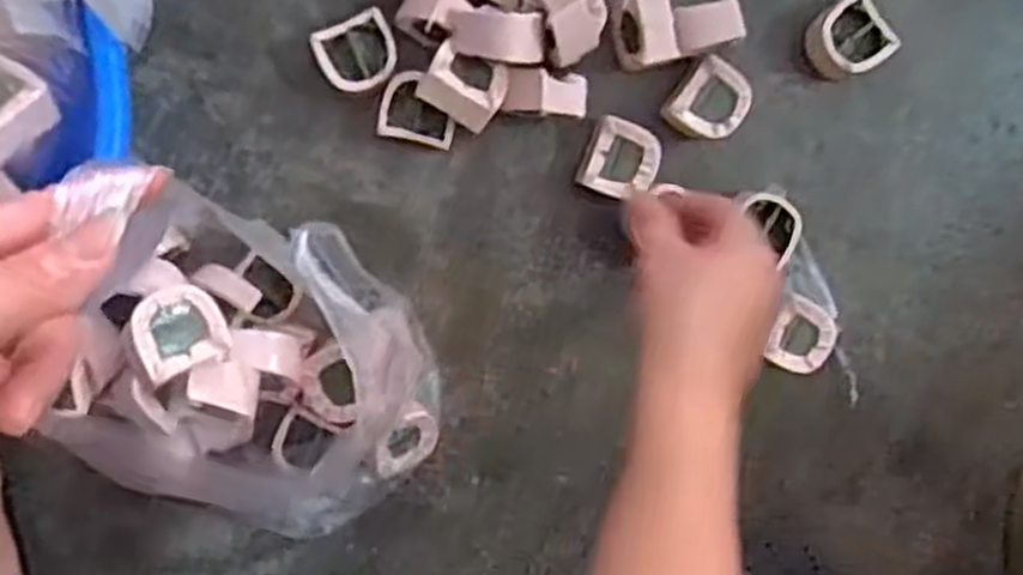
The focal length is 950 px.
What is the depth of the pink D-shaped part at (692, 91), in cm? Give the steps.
Opposite edges: (737, 69), (685, 135)
True span ~ 5.3 cm
Span in pixels = sqrt((737 - 685)**2 + (135 - 69)**2) = 84 px
Distance from the camera = focal length * true span / span in pixels = 950 * 5.3 / 84 = 59.9 cm
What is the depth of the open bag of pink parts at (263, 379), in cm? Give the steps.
Opposite edges: (89, 309), (425, 458)
True span ~ 20.8 cm
Span in pixels = sqrt((425 - 89)**2 + (458 - 309)**2) = 368 px
Distance from the camera = focal length * true span / span in pixels = 950 * 20.8 / 368 = 53.7 cm
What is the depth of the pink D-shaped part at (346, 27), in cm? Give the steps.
Opposite edges: (320, 70), (394, 37)
True span ~ 4.9 cm
Span in pixels = sqrt((394 - 320)**2 + (70 - 37)**2) = 81 px
Distance from the camera = focal length * true span / span in pixels = 950 * 4.9 / 81 = 57.5 cm
